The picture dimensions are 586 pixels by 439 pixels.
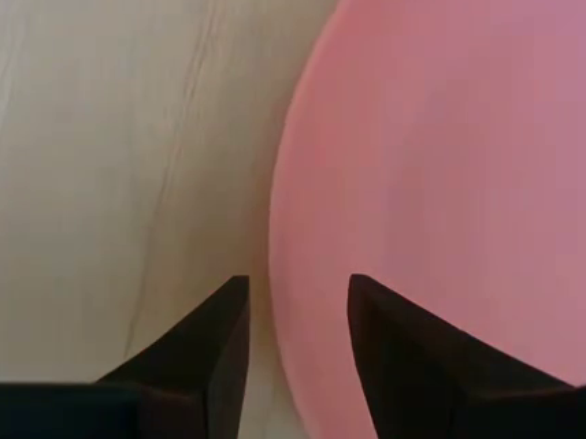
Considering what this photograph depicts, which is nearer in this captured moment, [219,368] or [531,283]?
[219,368]

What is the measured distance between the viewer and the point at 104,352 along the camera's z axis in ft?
0.402

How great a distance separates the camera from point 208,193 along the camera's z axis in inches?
5.15

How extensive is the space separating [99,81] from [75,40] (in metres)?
0.013

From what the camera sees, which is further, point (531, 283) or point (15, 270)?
point (531, 283)

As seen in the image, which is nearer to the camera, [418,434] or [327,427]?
[418,434]

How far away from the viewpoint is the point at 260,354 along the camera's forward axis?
134 mm

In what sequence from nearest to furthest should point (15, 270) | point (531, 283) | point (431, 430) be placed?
point (431, 430)
point (15, 270)
point (531, 283)

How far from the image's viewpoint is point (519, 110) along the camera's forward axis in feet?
0.482

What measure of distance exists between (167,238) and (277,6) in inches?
3.10

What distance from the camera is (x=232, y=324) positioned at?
0.080 meters

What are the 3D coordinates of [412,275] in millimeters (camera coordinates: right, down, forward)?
(36, 17, 138)

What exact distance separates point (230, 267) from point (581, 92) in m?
0.128

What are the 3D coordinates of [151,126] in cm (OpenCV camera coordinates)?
(-4.2, -2.7, 12.6)

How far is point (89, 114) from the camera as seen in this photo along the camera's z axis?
0.398 feet

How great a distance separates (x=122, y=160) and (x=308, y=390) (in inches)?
3.32

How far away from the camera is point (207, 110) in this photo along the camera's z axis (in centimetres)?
13.1

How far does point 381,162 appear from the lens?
0.132 metres

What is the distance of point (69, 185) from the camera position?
12.0cm

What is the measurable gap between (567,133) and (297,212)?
0.098 m

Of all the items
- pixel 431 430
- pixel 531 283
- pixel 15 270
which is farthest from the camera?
pixel 531 283

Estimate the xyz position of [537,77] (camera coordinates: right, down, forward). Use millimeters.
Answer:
(77, -45, 148)

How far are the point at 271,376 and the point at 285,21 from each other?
0.110 metres
